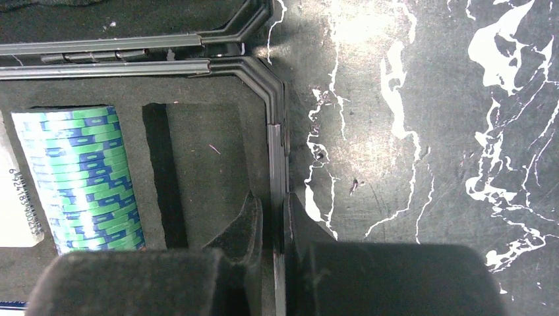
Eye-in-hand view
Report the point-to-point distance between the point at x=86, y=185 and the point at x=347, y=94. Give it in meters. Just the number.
0.133
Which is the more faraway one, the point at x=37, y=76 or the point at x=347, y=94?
point at x=347, y=94
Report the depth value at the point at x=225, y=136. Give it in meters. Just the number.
0.140
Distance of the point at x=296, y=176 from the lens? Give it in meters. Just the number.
0.177
